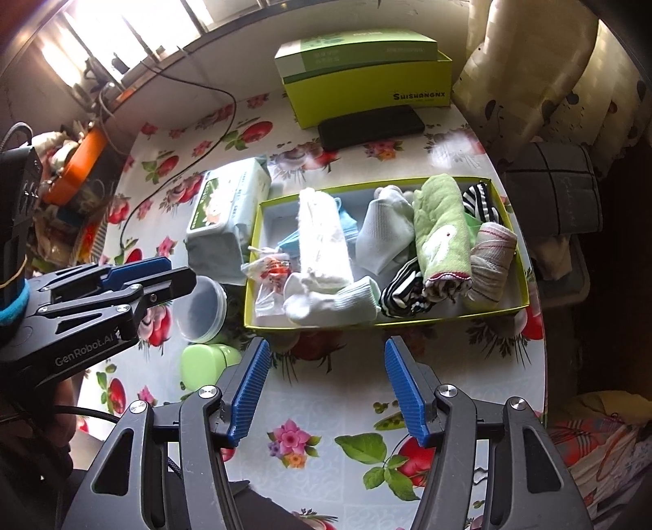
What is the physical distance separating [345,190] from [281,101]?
34.7cm

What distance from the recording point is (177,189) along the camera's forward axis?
41.3cm

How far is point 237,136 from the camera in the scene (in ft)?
1.39

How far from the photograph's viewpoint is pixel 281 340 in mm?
260

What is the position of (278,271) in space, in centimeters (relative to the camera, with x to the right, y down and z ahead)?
(-4.6, -0.5, 24.4)

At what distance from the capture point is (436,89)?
11.79 inches

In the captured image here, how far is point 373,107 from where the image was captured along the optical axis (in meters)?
0.34

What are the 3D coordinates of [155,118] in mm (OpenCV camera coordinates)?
(-453, -422, 448)

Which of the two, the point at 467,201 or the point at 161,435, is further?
the point at 467,201

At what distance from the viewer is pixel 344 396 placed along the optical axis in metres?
0.22

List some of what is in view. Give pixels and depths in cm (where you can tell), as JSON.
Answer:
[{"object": "black phone", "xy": [371, 126], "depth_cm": 33.0}, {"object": "rolled white towel", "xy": [321, 241], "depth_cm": 21.3}, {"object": "rabbit", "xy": [441, 236], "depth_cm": 18.3}, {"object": "clear plastic tub", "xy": [202, 307]}, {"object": "pinkish rolled cloth", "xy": [491, 261], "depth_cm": 18.1}, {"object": "shallow green-rimmed box", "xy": [515, 297], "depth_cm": 19.5}]

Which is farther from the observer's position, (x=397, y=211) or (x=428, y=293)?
(x=397, y=211)

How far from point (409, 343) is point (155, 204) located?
524 millimetres

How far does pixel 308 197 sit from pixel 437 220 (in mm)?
120

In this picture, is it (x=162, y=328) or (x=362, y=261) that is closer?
(x=362, y=261)

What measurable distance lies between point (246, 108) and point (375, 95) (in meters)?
0.32

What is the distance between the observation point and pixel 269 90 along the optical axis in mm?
448

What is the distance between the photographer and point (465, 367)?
204mm
